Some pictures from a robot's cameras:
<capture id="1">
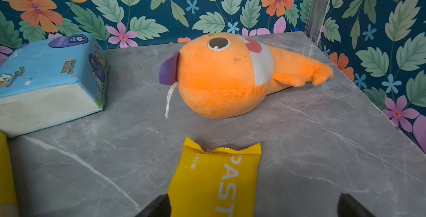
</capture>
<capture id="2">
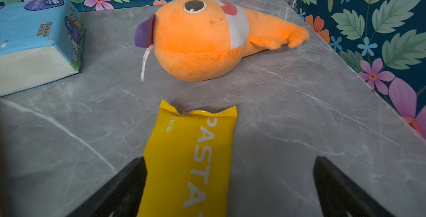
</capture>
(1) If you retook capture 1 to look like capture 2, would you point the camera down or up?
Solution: down
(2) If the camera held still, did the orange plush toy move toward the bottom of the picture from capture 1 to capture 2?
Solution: no
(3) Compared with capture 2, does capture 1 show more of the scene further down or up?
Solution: up
